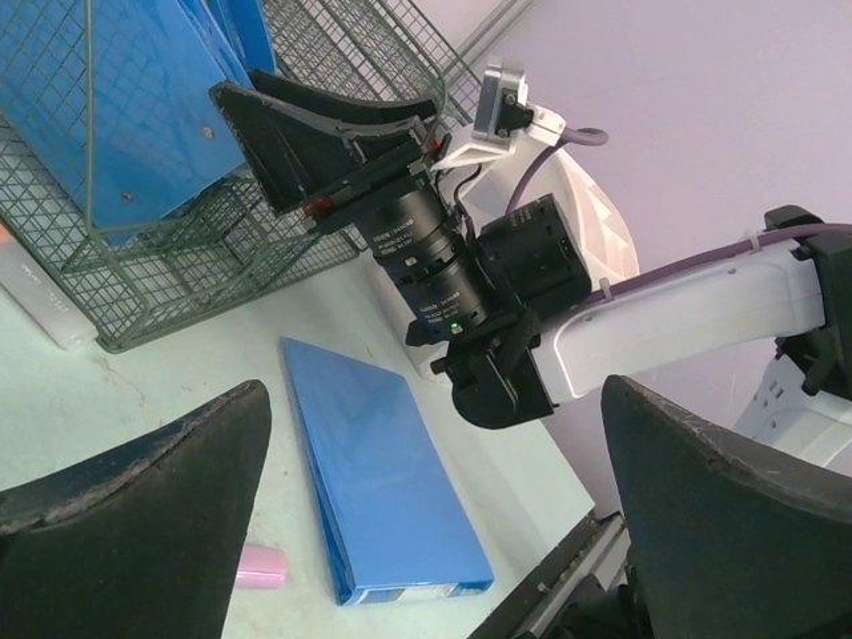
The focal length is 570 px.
If you traced a finger across the picture starting from its right side, would it hit the pink highlighter at [262, 566] after the blue folder at [404, 546]?
Answer: yes
From the camera's view, would pushing the blue folder at [404, 546] on its right side make it slide toward the pink highlighter at [262, 566]?
Answer: yes
